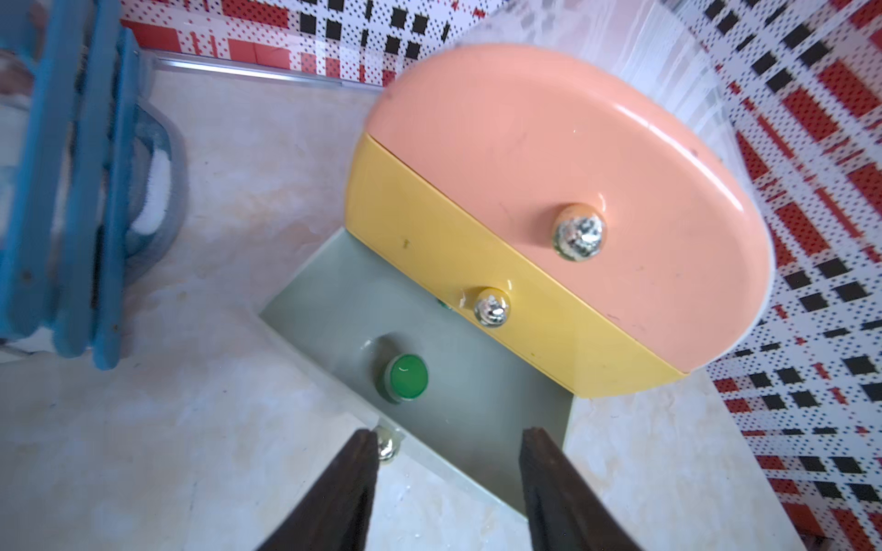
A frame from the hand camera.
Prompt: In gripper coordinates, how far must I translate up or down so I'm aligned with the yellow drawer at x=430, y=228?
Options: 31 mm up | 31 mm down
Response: 31 mm up

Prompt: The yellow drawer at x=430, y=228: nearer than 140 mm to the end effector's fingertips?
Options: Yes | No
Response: Yes

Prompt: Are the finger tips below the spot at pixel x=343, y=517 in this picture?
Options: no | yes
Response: no

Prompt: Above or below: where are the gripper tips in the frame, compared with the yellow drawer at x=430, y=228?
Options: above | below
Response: below

